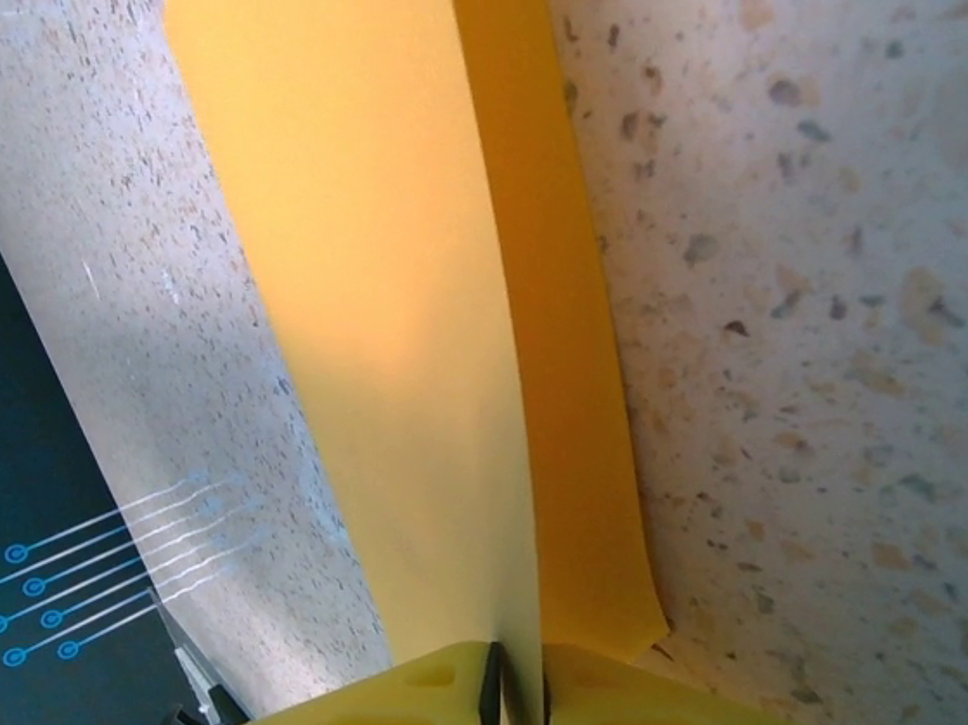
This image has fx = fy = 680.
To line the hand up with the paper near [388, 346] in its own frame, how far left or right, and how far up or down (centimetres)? It's 1.9 cm left and 3.6 cm up.
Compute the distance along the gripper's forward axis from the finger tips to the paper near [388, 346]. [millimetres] 32 mm in the pointing direction.
